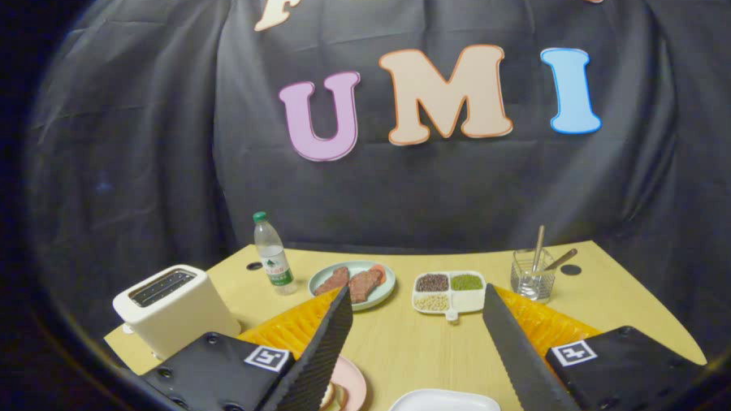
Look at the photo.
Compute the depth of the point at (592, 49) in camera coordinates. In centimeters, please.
38.6
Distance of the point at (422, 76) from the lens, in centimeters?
59.3
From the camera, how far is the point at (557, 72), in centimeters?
45.6
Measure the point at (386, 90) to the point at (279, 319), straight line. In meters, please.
0.676
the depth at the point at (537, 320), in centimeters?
8.9
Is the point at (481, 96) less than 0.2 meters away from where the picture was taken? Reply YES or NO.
NO.
